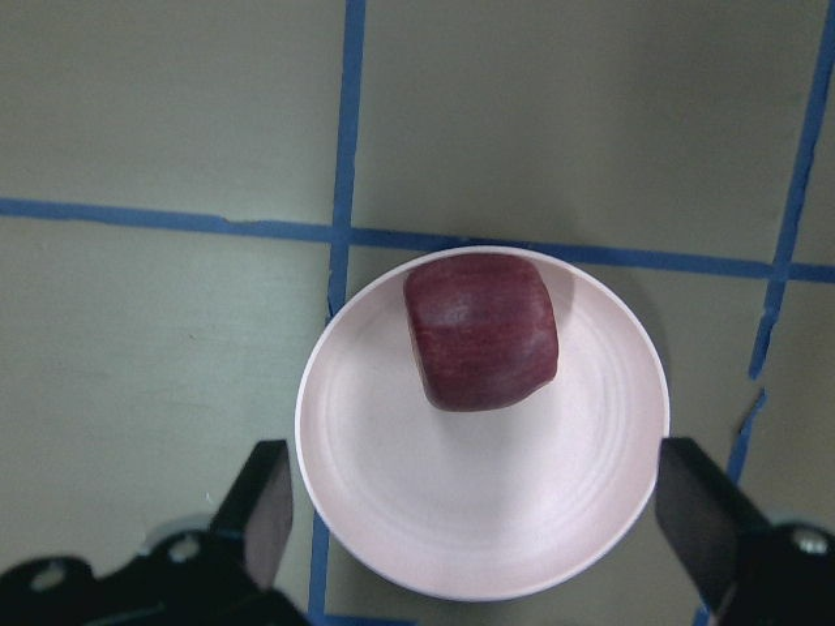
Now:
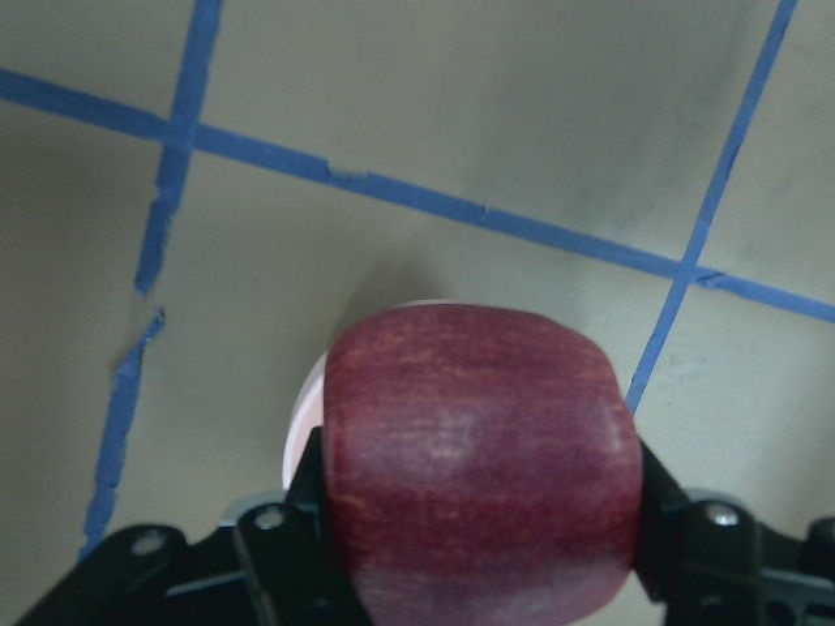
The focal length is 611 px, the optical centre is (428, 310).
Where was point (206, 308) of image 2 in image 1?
[793, 384]
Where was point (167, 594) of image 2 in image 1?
on the gripper
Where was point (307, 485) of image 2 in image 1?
on the gripper
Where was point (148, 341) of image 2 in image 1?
[755, 410]
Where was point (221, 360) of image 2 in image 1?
[802, 419]
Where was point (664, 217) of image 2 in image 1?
out of view
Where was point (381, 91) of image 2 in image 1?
out of view
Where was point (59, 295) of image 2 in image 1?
[703, 387]
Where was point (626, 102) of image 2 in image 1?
out of view
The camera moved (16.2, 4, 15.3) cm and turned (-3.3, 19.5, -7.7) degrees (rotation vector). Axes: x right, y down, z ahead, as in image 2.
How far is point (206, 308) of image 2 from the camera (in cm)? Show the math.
In image 1: (793, 384)
Lens distortion: small
Without the rotation = (793, 384) rotated by (3.3, -19.5, 7.7) degrees = (541, 371)
Parallax in x = 541 - 206 = 335 px
Pixels from centre = 541 - 428 = 113 px
Depth = (focal length × move right - pixels from centre × move ahead) / parallax = (611 × 16.2 - 113 × 15.3) / 335 = (9898.2 - 1728.9) / 335 = 8169.3 / 335 = 24.4 cm
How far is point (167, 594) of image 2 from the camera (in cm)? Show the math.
In image 1: it moves with the camera, so can't triangulate
Depth by eye ≈ 9.8 cm
